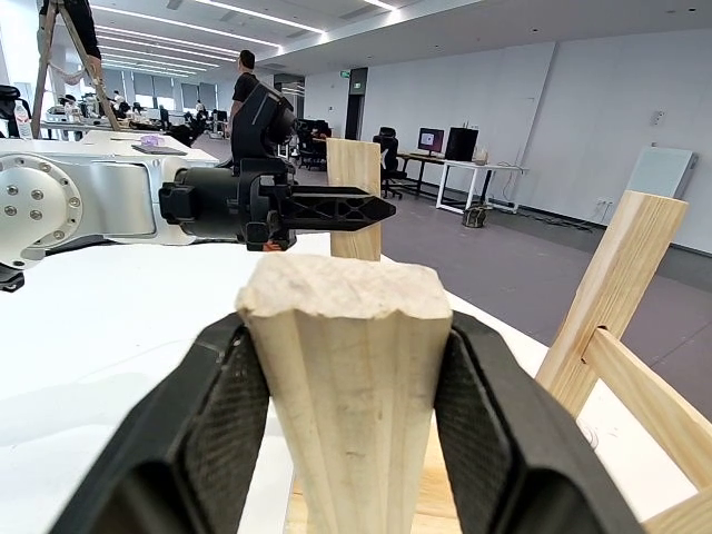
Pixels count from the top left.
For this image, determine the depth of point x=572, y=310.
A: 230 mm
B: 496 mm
A
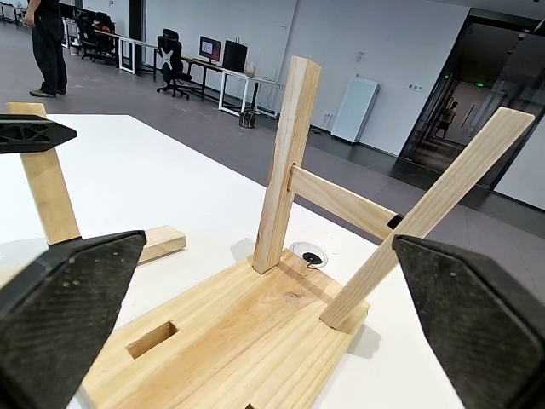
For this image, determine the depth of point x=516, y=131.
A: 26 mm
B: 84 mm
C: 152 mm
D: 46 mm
C
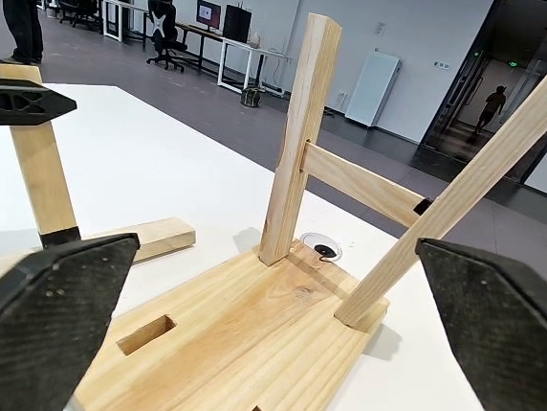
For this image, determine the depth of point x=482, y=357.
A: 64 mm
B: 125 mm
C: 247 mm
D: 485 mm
A
